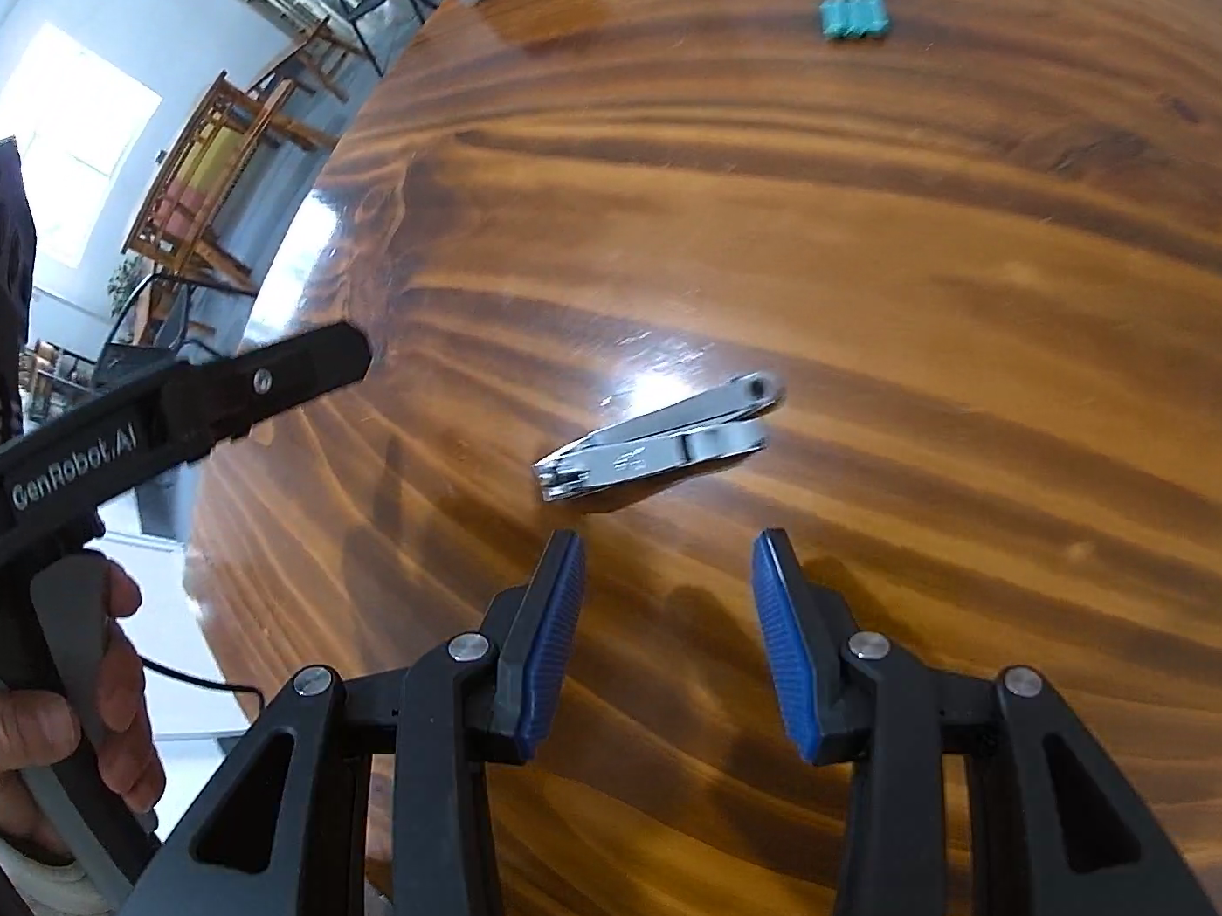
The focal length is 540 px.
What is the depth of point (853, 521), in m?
0.131
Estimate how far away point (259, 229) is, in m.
2.037
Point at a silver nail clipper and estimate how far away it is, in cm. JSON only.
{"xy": [660, 445], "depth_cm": 14.9}
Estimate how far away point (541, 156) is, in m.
0.217
